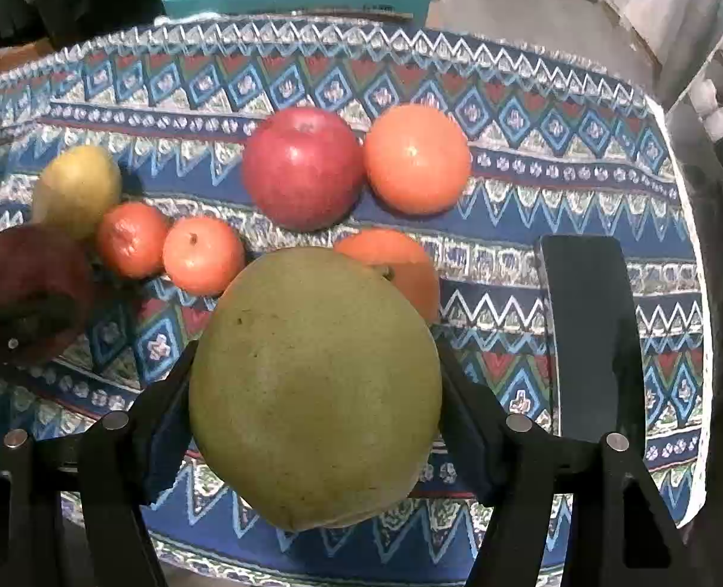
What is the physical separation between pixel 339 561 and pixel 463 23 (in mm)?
1180

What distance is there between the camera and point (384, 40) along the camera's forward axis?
241 mm

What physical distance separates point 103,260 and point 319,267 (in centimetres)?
15.7

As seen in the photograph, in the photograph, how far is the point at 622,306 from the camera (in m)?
0.205

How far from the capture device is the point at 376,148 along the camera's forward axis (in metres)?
0.194

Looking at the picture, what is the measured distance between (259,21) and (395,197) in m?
0.206

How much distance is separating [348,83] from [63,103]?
0.839 ft

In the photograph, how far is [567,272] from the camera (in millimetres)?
213

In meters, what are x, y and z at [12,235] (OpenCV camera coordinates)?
(-0.153, -0.021, 0.107)

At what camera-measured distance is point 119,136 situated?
224 mm

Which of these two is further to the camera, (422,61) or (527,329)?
(422,61)

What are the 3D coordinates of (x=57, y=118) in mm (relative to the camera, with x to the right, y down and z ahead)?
(-259, -146, 209)

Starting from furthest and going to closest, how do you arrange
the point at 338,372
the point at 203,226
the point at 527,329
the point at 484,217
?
the point at 484,217
the point at 527,329
the point at 203,226
the point at 338,372

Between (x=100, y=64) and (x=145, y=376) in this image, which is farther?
(x=100, y=64)

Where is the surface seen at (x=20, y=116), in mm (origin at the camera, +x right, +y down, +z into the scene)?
(-361, -182, 231)

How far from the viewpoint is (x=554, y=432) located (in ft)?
0.620

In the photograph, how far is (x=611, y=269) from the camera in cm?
21.3

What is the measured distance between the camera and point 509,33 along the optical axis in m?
0.839

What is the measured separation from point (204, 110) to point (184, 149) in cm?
3.9

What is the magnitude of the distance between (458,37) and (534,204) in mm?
149

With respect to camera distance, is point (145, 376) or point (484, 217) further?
point (484, 217)

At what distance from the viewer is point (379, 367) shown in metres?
0.084

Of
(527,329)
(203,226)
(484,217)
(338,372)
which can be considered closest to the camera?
(338,372)
